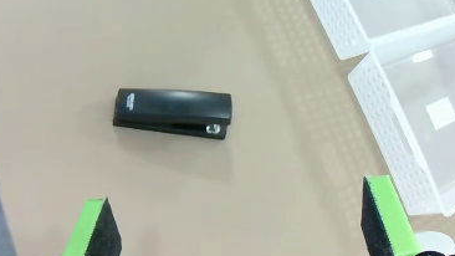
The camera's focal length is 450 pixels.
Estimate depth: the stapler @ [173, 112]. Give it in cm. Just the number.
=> 42.7
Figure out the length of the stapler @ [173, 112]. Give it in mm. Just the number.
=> 113
